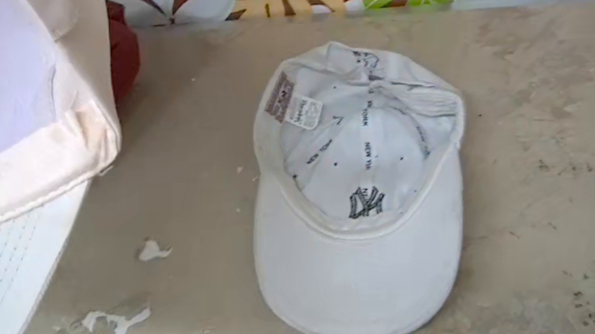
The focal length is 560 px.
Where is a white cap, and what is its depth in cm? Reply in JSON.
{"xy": [359, 121], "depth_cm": 52.7}
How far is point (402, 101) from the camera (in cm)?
50.1
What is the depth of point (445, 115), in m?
0.46
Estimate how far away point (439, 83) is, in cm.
52.0
